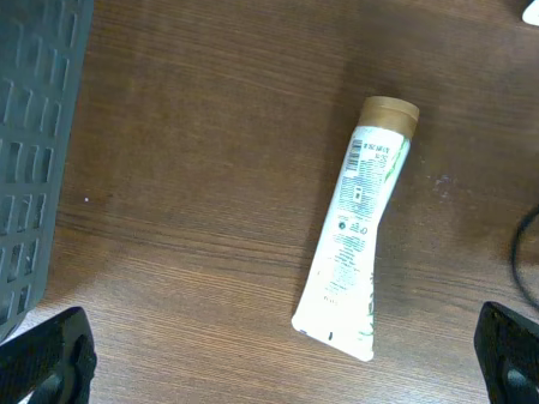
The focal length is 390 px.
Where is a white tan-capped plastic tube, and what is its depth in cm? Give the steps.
Pixel: (335, 309)
Opposite edges: (331, 345), (378, 97)
Size in pixels = sqrt((378 - 331)^2 + (345 - 97)^2) = 252 px
True size ≈ 21.1 cm
Distance = focal length * true size / size in pixels = 390 * 21.1 / 252 = 32.7 cm
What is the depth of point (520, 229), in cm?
36.0
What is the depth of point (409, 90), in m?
0.360
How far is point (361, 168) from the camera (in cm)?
31.6
